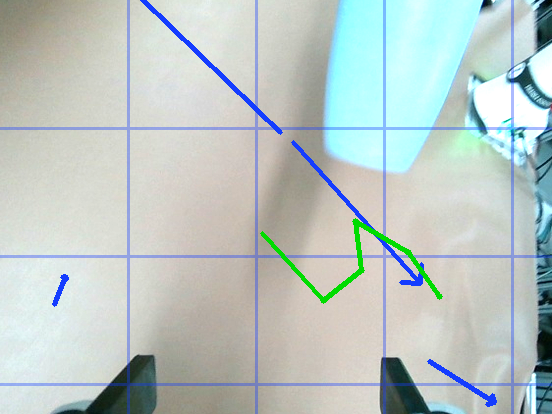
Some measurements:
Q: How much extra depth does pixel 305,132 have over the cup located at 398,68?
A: Pixel 305,132 is farther by 53.6 cm.
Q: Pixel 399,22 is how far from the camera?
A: 16.1 cm from the camera.
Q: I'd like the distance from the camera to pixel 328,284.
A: It's about 62.2 cm away.
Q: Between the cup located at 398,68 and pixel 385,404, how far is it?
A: The distance is about 13.8 cm.
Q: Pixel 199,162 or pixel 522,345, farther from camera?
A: Looks like pixel 522,345.
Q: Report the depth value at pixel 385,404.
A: Approximately 13.7 cm.
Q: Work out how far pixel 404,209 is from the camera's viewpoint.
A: Roughly 75.2 cm from the viewpoint.
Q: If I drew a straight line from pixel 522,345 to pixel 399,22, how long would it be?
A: Roughly 86.2 cm in a straight line.
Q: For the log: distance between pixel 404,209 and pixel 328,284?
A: My estimate is 24.8 cm.
